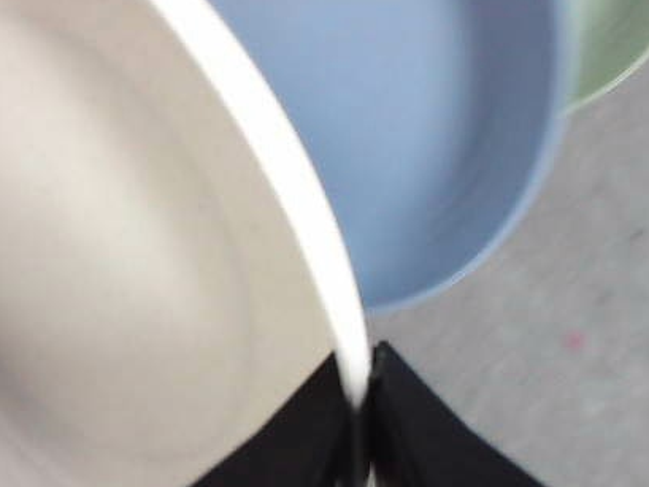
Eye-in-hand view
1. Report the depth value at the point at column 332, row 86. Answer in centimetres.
28.0 cm.
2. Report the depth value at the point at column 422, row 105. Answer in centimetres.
26.1 cm.
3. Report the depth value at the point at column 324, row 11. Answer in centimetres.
27.2 cm.
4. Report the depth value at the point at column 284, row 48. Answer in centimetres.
28.5 cm.
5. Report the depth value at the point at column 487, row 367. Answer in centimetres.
35.6 cm.
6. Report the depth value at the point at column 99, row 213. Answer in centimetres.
15.1 cm.
